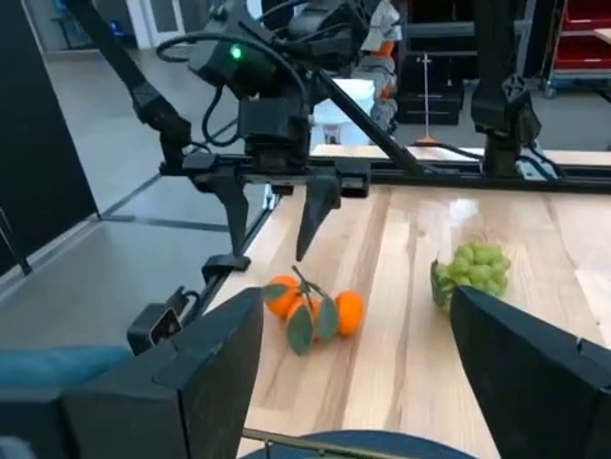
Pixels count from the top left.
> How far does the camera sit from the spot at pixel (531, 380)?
7.1 cm.
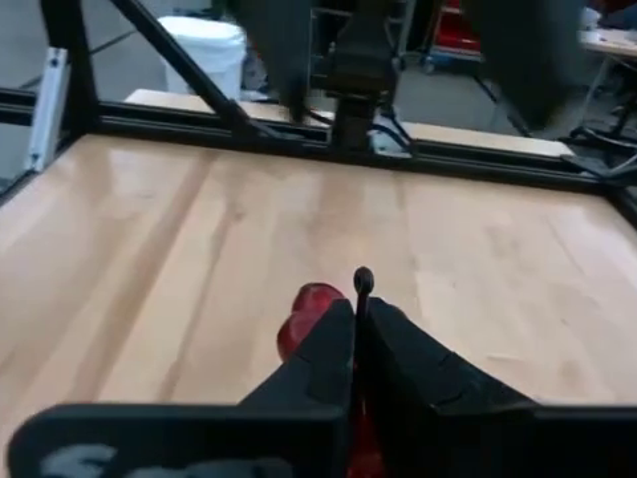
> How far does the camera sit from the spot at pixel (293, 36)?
6.7 cm.
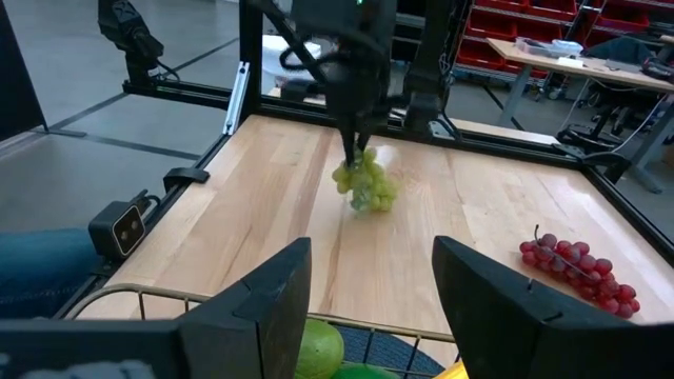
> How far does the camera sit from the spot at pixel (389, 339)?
33.4 cm.
